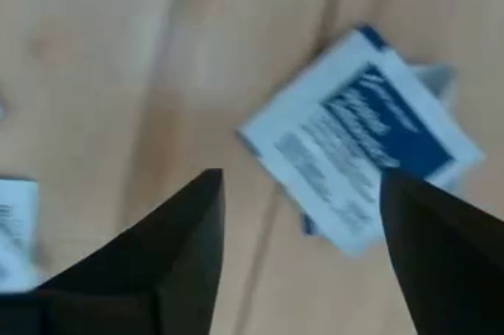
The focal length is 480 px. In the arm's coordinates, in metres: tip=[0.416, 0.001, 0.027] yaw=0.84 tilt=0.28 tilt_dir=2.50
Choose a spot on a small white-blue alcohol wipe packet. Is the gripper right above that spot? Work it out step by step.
Small white-blue alcohol wipe packet: pixel (353, 122)
Where the gripper would land: (306, 169)
Error right in the image ≈ 0.013 m
Error up in the image ≈ 0.014 m
Image right, in the arm's axes = (cos(yaw), sin(yaw)) = (cos(0.84), sin(0.84)) = (0.667, 0.745)
Image up, in the arm's axes = (-sin(yaw), cos(yaw)) = (-0.745, 0.667)
Move = error right × image right + error up × image up = 0.013 × (0.667, 0.745) + 0.014 × (-0.745, 0.667) = (-0.002, 0.019) m
New position = tip + move = (0.416, 0.001) + (-0.002, 0.019) = (0.414, 0.020) m
Distance to move = √((-0.002)² + 0.019²) = 0.019 m
Lined up (within 0.02 m)? 0.019 < 0.02, so yes
